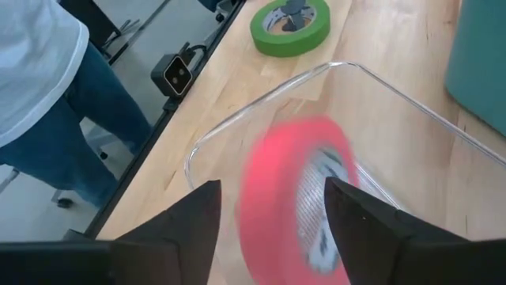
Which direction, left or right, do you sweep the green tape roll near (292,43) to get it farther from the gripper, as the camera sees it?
Right.
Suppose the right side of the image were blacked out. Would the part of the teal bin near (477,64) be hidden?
Yes.
